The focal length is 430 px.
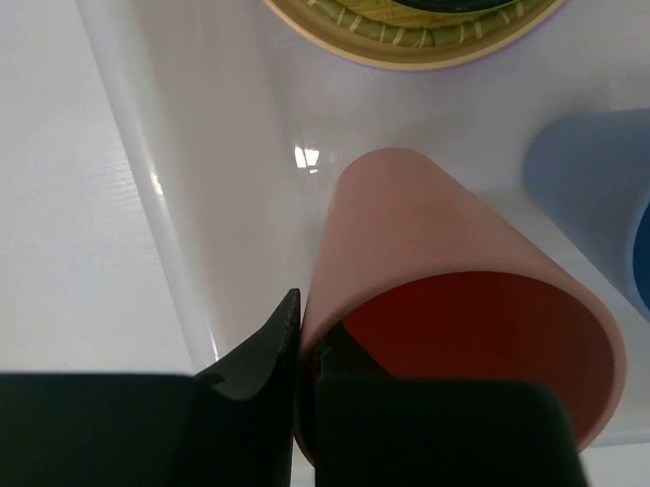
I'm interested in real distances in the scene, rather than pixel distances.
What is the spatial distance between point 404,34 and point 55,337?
32.7cm

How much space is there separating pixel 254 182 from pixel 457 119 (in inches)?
5.12

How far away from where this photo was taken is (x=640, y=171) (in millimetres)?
141

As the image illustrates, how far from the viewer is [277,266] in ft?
0.96

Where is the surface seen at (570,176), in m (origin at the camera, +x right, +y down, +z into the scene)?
(0.111, -0.031, 0.192)

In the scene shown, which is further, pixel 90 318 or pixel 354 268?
pixel 90 318

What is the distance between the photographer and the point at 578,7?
0.23 meters

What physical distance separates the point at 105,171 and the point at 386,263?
246 millimetres

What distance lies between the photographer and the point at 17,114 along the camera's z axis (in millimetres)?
273

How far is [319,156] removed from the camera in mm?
266

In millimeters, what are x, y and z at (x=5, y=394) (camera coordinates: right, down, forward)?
(-25, 12, 33)

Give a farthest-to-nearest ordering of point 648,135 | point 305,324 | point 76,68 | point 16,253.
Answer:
point 16,253 → point 76,68 → point 648,135 → point 305,324

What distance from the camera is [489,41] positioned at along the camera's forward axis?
209 mm

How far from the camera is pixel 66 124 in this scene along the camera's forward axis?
0.27m

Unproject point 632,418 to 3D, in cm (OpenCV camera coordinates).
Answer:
(23.4, 13.3, 31.9)

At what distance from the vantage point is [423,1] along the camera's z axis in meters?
0.19

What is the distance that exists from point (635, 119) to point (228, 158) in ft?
0.57

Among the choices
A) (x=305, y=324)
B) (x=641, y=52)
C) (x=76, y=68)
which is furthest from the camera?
(x=76, y=68)

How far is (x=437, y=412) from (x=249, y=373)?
51mm

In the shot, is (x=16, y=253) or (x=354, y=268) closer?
(x=354, y=268)

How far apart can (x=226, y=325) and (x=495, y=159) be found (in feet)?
0.62

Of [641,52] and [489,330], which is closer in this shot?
[489,330]

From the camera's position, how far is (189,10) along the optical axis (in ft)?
0.58
